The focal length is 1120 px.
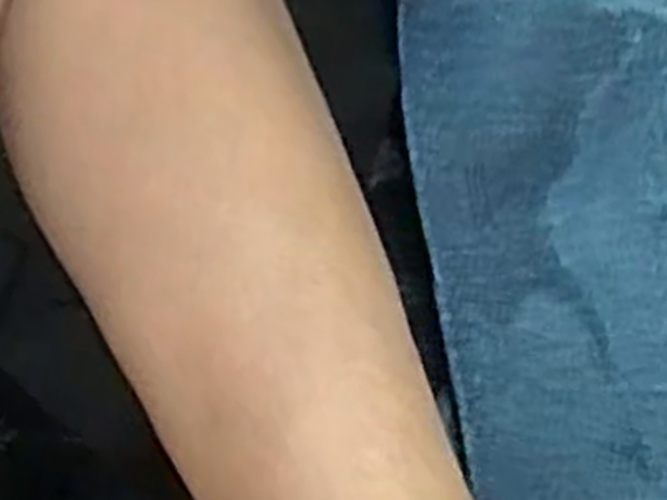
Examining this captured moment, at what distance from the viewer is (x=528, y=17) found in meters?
0.340

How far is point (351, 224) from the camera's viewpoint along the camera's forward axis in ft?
0.839

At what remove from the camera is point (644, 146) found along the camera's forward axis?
1.106 feet

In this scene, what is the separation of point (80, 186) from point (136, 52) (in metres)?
0.031

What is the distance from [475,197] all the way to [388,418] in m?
0.122

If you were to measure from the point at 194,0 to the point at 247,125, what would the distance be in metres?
0.030

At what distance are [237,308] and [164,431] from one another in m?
0.035

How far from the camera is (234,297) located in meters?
0.240

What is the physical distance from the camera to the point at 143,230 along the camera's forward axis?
0.804 feet

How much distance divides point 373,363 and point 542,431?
0.327 feet

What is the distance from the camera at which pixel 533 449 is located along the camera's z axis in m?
0.320

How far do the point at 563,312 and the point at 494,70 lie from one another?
7.6 cm

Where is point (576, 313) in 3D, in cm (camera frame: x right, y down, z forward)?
(7.3, 1.9, 33.1)

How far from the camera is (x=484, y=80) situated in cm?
34.4

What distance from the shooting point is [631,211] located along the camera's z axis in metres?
0.333

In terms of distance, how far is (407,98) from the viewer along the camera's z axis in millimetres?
349

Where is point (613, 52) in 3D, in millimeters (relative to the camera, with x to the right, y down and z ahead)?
(86, -60, 344)

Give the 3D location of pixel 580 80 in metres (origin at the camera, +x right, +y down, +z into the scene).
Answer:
(0.076, -0.052, 0.343)
